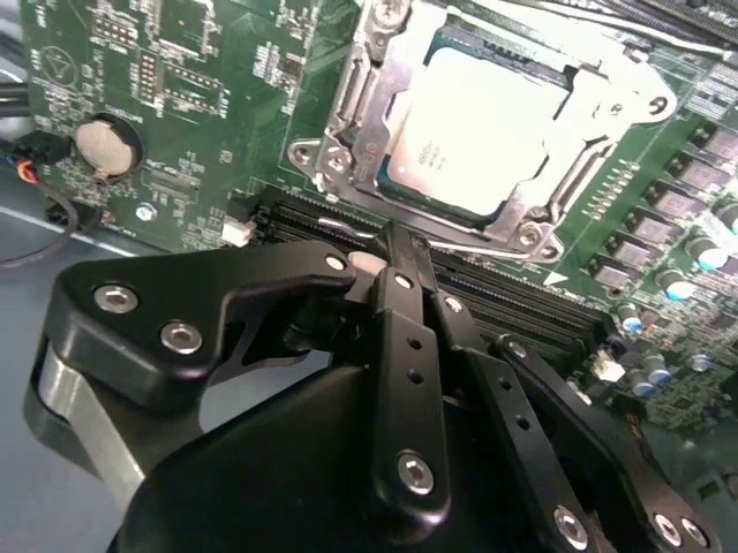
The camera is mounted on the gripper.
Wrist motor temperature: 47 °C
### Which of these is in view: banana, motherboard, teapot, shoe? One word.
Motherboard

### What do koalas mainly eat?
Koalas mainly eat eucalyptus leaves.

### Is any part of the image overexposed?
Yes, near the top

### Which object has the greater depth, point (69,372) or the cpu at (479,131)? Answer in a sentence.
The cpu at (479,131) is further away.

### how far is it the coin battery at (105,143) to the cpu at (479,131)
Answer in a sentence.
That's roughly 12.7 cm.

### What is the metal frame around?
The processor chip

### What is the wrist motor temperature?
The wrist motor temperature is 47 °C.

